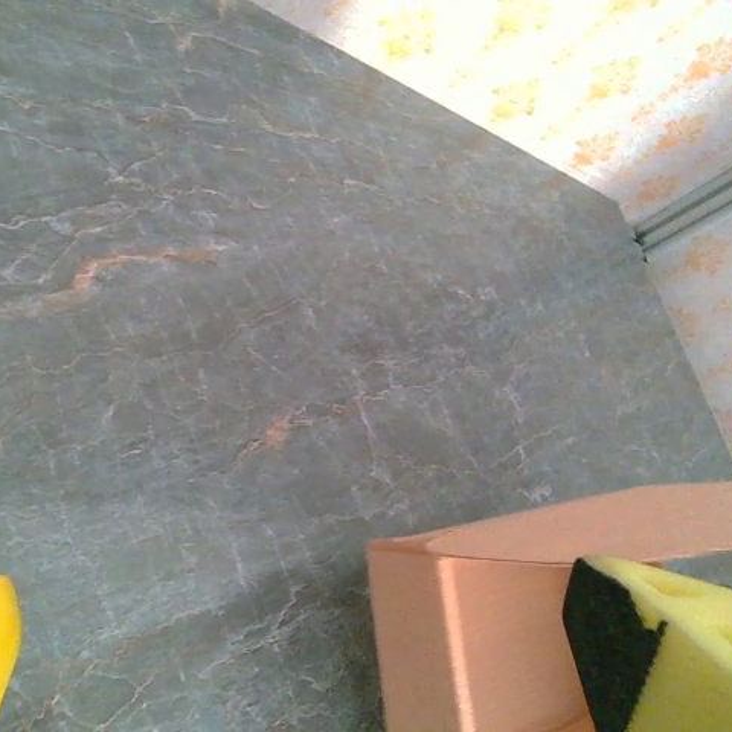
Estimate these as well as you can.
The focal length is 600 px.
up/down in my cam frame to face the paper box at x=467, y=685
Tell me briefly.
Answer:
Down, in the camera frame.
How far into the scene is the paper box at x=467, y=685, counting from the camera? No need to be exact. Tell me briefly.
Answer:
Roughly 198mm from the viewpoint.
State whether the paper box at x=467, y=685 appears left or right of the gripper. Tell me briefly.
Answer:
Right, that's it.
